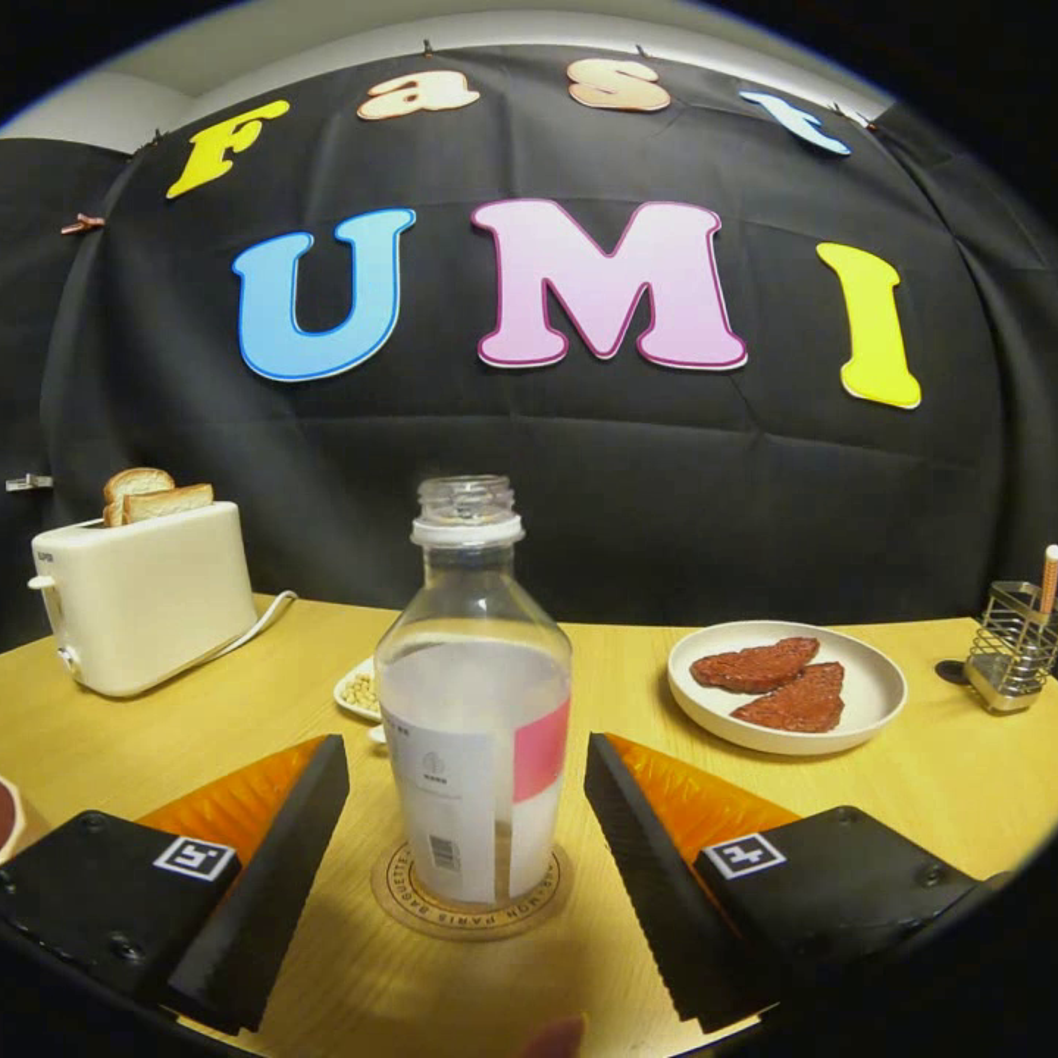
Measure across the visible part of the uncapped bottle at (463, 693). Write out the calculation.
Actual size ≈ 5.1 cm
Edge pixels: (378, 693), (572, 693)
Apparent size = 572 - 378 = 194 px
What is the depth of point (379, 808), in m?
0.20
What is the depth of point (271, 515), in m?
0.69
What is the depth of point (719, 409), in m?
0.50
